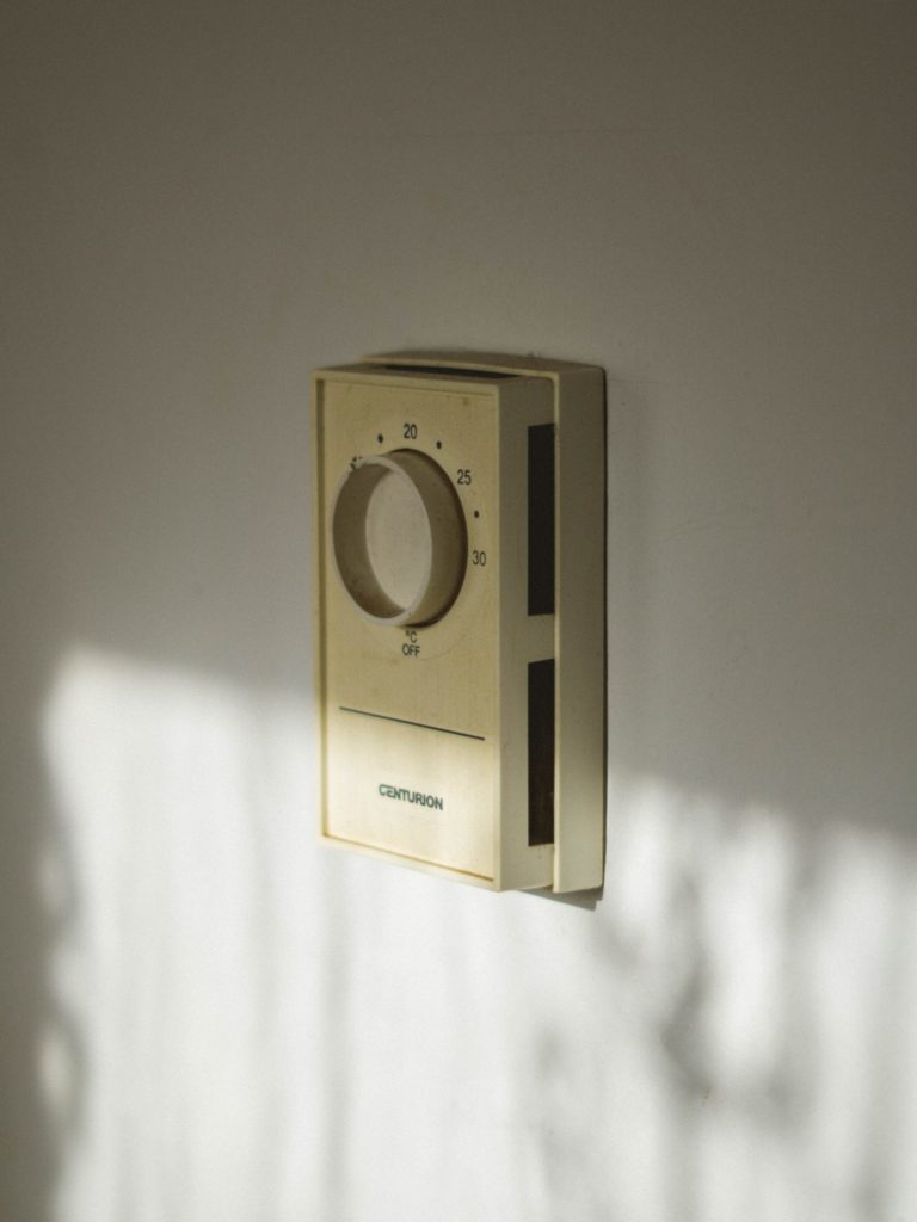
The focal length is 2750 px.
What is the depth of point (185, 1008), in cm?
79.5
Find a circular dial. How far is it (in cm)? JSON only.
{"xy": [399, 538], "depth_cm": 66.7}
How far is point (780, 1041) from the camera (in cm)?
62.9
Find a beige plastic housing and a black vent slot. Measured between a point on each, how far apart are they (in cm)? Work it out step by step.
Beige plastic housing: at (463, 616), depth: about 65.5 cm
Black vent slot: at (541, 753), depth: about 65.8 cm
Offset in the image plane: about 3.8 cm
Depth offset = 65.8 - 65.5 = 0.3 cm
Straight-line distance = sqrt(offset in the image plane^2 + depth offset^2) = sqrt(3.8^2 + 0.3^2) = 3.8 cm
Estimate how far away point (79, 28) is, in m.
0.773
